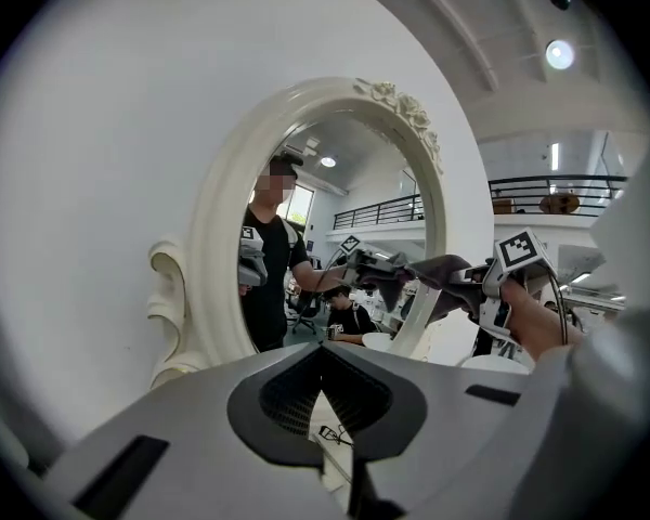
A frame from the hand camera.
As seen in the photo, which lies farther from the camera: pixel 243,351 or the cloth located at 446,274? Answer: the cloth located at 446,274
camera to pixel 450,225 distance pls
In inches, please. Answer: 15.0 in
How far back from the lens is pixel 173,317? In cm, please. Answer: 12.2 cm
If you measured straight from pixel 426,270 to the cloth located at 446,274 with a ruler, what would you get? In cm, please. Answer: 4.9 cm
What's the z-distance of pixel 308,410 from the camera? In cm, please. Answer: 8.3 cm
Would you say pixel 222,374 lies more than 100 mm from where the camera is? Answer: no
